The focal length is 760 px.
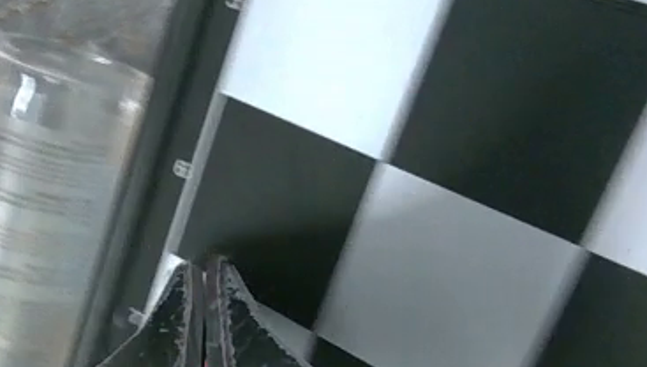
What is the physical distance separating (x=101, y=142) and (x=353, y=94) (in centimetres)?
6.7

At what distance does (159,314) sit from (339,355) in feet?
0.21

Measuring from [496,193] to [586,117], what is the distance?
0.069ft

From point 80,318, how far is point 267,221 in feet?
0.19

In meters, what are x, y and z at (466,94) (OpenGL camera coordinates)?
(0.027, 0.017, -0.154)

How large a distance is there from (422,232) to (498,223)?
0.01 meters

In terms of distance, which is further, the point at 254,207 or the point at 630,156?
the point at 254,207

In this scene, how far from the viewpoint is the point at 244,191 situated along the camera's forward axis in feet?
0.56

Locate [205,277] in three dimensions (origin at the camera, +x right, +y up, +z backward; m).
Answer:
(-0.022, -0.017, -0.136)

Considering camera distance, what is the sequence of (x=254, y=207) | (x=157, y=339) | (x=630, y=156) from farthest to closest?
(x=254, y=207) → (x=630, y=156) → (x=157, y=339)

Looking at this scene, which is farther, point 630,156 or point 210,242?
point 210,242

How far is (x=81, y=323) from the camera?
185 millimetres

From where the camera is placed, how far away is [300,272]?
0.554 ft

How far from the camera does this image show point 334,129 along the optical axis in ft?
0.54

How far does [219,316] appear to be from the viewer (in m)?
0.11

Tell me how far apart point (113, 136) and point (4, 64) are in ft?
0.13

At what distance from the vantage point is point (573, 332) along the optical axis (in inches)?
5.90

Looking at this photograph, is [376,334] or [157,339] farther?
[376,334]

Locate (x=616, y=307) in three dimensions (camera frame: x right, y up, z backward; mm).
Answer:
(53, -23, -147)

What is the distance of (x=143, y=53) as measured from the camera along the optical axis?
0.589 ft

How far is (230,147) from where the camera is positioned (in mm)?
172

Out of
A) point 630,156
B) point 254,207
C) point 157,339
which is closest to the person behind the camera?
point 157,339

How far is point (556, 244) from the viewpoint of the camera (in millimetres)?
150
